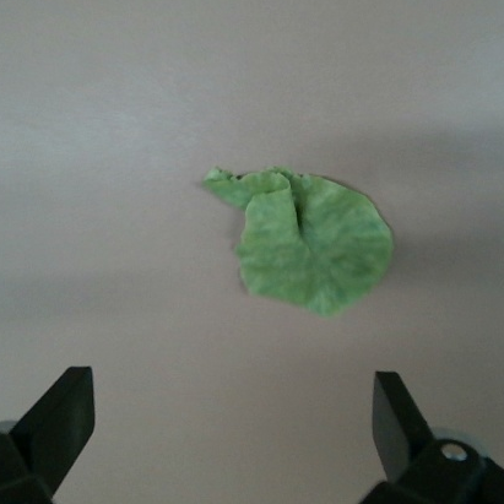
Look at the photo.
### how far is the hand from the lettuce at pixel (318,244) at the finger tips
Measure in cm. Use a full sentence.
The gap from the gripper tips to the lettuce at pixel (318,244) is around 19.7 centimeters.

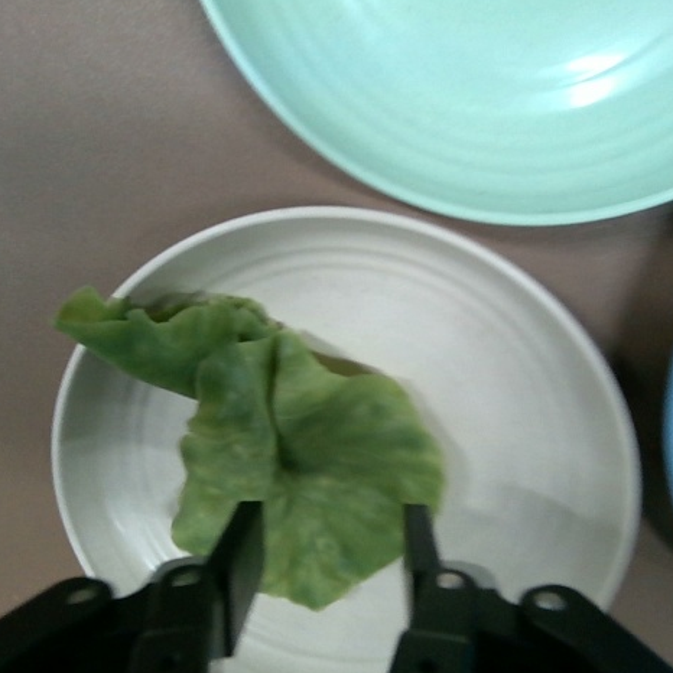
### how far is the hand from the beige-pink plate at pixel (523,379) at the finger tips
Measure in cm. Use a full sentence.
The gap from the gripper tips to the beige-pink plate at pixel (523,379) is around 7.9 centimeters.

